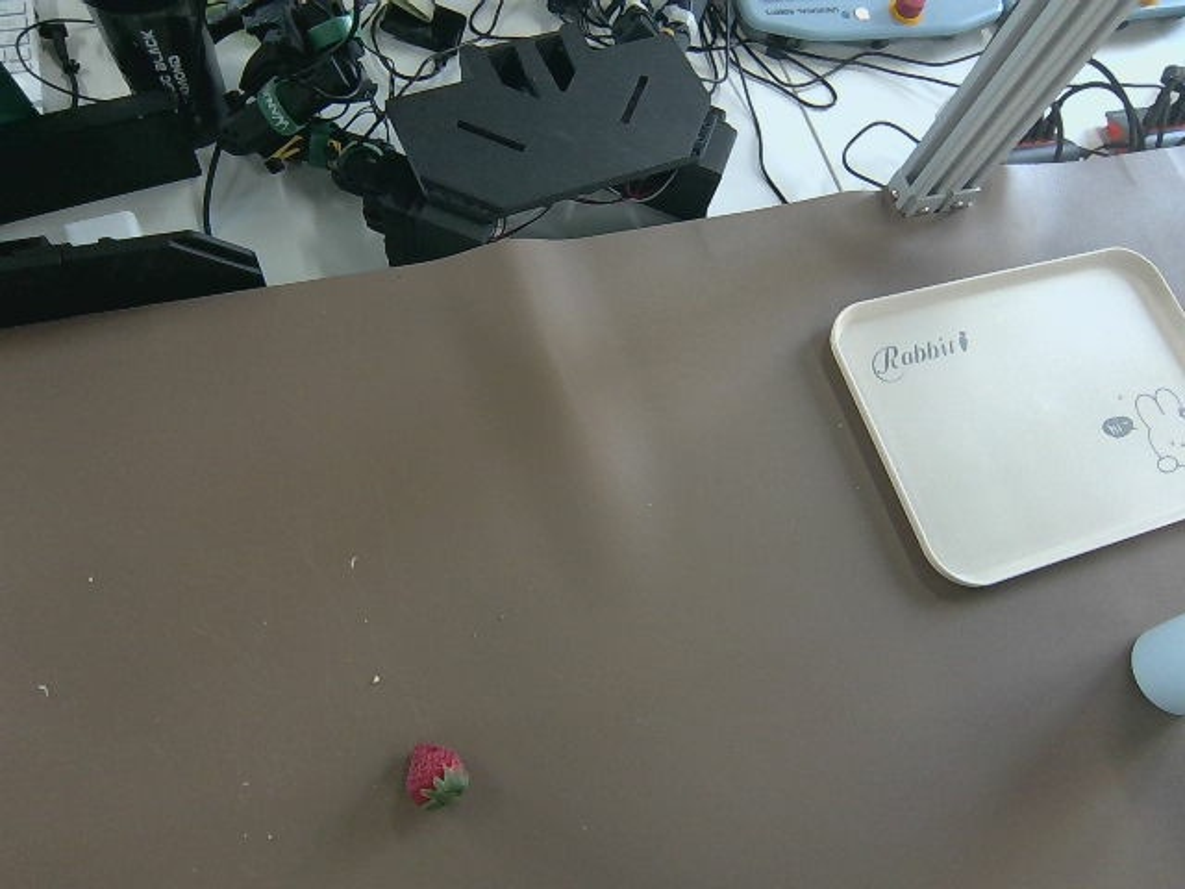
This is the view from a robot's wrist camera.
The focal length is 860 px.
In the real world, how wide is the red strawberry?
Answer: Best guess: 3.2 cm.
